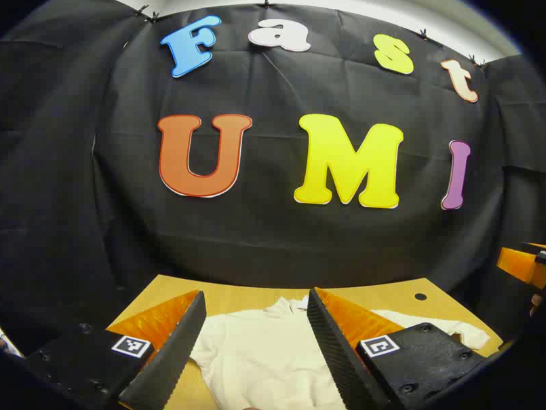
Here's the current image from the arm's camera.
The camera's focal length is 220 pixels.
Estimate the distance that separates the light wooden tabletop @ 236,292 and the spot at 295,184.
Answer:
Approx. 431 millimeters
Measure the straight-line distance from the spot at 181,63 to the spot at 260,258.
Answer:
Approx. 812 millimeters
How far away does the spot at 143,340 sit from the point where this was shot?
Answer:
Approx. 63 millimeters
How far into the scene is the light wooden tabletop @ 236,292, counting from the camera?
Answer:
Approx. 643 millimeters
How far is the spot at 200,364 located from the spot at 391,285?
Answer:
Approx. 698 millimeters
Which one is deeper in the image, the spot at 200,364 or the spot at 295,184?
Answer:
The spot at 295,184
